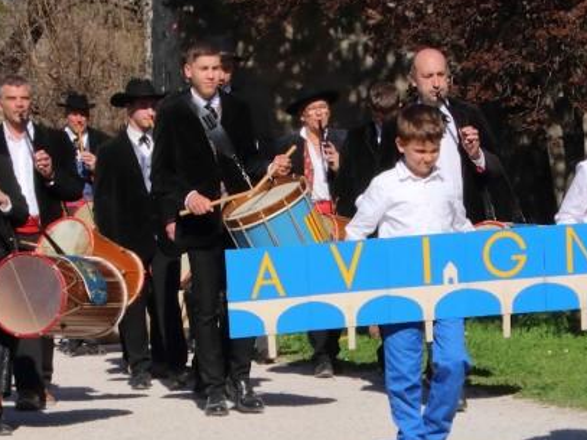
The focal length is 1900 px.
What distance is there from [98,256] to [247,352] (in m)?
1.04

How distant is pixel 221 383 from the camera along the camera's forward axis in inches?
438

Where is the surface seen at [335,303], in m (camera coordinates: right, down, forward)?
(0.18, 0.37, 8.34)

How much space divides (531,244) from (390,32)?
338 inches

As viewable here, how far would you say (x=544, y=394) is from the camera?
1134 centimetres

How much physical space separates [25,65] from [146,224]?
794 inches

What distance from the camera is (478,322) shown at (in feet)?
54.0

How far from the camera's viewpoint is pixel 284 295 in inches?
326

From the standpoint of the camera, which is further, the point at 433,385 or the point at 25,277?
the point at 25,277

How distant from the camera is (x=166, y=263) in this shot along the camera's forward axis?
13.3 m

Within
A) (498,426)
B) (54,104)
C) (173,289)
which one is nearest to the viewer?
(498,426)

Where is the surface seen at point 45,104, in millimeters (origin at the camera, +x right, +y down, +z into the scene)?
(-4160, -1936, 32092)

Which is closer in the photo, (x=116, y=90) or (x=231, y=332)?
(x=231, y=332)

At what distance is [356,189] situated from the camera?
11924mm

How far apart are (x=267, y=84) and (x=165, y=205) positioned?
12.4 m

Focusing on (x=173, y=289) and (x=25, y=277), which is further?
(x=173, y=289)

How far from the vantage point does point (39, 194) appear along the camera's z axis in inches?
450

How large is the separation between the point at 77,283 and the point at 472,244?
2.80m

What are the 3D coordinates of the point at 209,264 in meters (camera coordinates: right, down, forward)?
(-0.49, 0.26, 11.14)

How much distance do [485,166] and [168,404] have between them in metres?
2.51

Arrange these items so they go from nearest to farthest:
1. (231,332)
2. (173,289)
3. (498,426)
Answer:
1. (231,332)
2. (498,426)
3. (173,289)

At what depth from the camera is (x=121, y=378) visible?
13617 millimetres

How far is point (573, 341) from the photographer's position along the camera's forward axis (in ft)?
47.7
